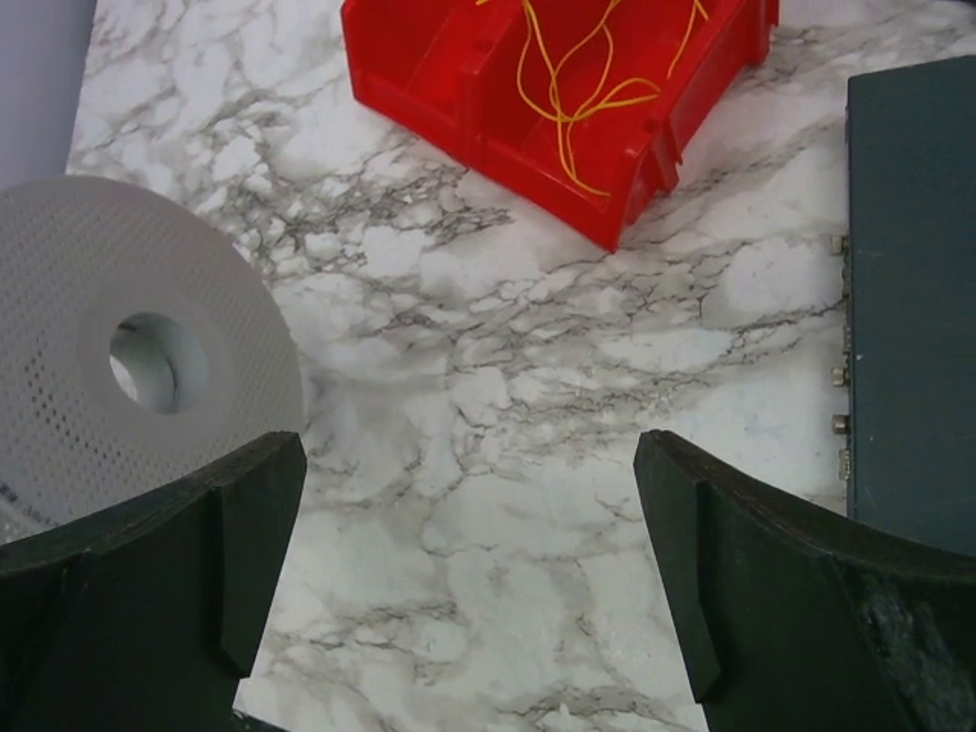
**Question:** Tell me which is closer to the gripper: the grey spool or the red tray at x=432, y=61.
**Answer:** the grey spool

